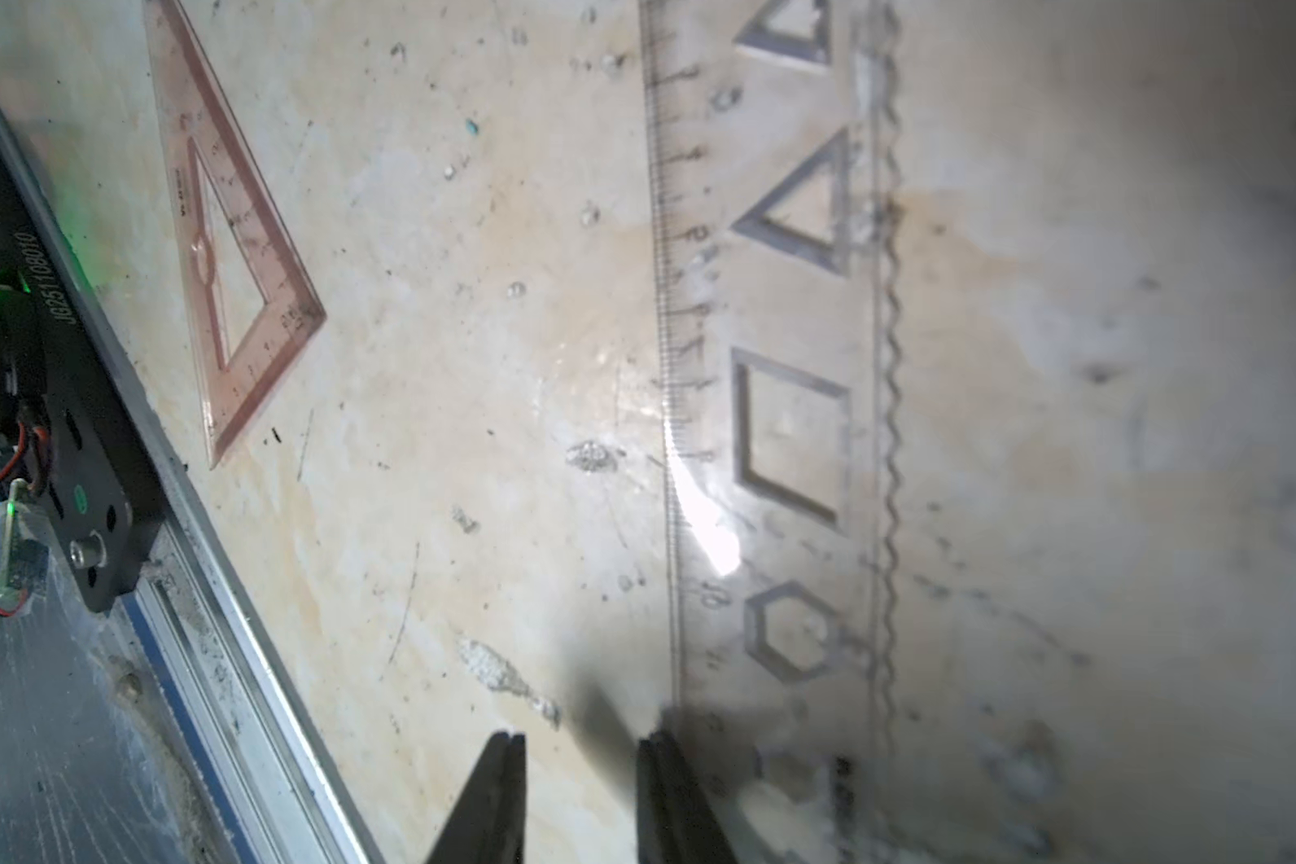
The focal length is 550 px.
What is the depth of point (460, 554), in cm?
11.3
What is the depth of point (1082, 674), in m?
0.063
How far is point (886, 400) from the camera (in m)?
0.070
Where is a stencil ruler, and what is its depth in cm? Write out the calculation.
Pixel: (763, 55)
Opposite edges: (668, 465), (891, 456)
Size in the image = sqrt((891 - 668)^2 + (465 - 456)^2) = 223 px
Real size: about 3.0 cm
Depth = focal length * real size / size in the image = 550 * 3.0 / 223 = 7.4 cm
